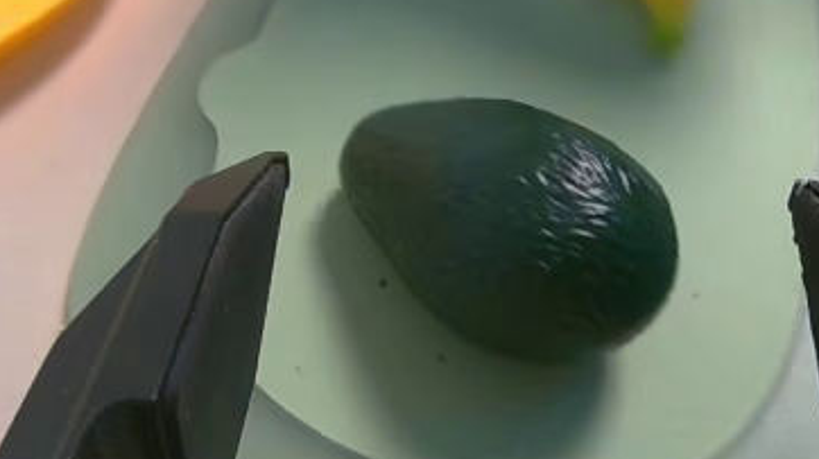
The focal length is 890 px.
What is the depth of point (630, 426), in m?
0.20
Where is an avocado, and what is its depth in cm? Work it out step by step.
Position in the image: (514, 224)
Opposite edges: (451, 329), (557, 117)
Size in pixels = √((557 - 451)² + (329 - 117)²) = 237 px
Real size ≈ 5.1 cm
Depth = focal length × real size / size in pixels = 890 × 5.1 / 237 = 19.2 cm
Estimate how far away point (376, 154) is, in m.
0.20
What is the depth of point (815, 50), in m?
0.28
